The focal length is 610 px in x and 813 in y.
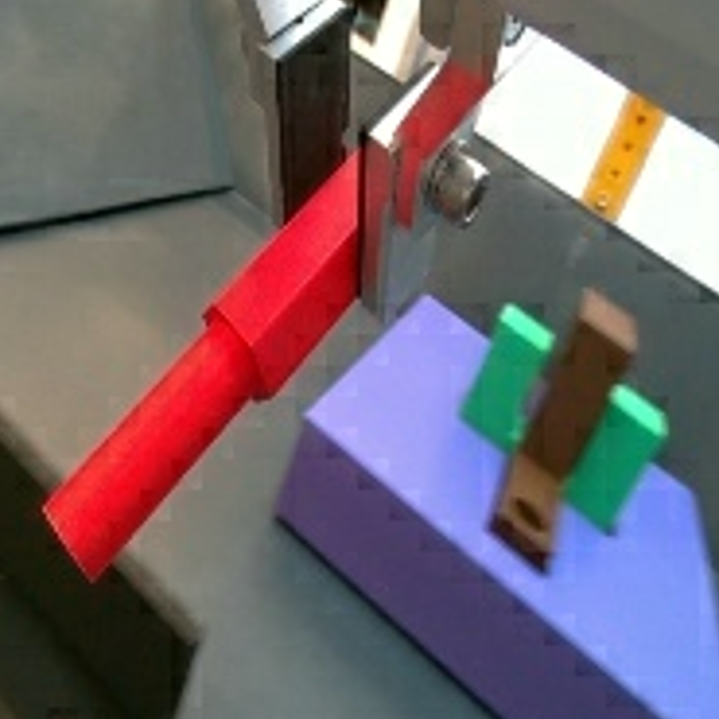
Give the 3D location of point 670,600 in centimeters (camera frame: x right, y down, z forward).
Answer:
(17.1, 10.0, 34.5)

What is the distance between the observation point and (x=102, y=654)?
0.213 meters

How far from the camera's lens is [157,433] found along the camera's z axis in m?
0.120

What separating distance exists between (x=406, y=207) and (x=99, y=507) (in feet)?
0.245

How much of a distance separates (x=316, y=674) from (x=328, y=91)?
204mm

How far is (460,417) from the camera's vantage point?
0.382m

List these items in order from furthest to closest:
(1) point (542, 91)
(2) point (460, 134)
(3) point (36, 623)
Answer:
(1) point (542, 91)
(3) point (36, 623)
(2) point (460, 134)

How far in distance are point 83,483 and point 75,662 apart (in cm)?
13.0

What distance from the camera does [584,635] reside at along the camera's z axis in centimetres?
28.6

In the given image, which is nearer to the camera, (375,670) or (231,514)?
(375,670)

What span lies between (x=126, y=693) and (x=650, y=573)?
28.8cm

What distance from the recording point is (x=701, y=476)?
0.528m

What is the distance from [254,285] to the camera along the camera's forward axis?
0.433ft

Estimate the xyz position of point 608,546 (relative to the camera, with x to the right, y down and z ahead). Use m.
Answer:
(0.142, 0.080, 0.356)

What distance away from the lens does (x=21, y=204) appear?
1.320 ft

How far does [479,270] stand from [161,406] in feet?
1.579

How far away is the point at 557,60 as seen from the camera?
0.621 metres

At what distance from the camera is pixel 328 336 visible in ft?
1.661

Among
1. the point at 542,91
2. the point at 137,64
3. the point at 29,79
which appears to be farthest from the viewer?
the point at 542,91

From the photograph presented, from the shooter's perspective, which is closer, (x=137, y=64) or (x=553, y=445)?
(x=553, y=445)

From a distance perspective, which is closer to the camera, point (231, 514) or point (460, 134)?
point (460, 134)

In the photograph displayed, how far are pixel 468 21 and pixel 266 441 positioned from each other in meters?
0.290

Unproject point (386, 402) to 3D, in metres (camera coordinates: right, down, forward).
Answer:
(0.015, 0.019, 0.353)
